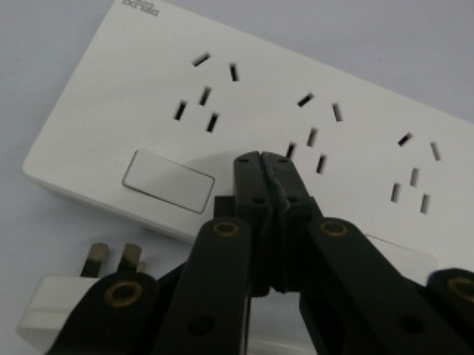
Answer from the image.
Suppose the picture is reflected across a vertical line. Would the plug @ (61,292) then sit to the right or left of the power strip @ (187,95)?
Right
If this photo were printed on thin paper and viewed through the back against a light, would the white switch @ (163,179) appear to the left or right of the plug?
Left
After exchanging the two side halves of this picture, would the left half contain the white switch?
No
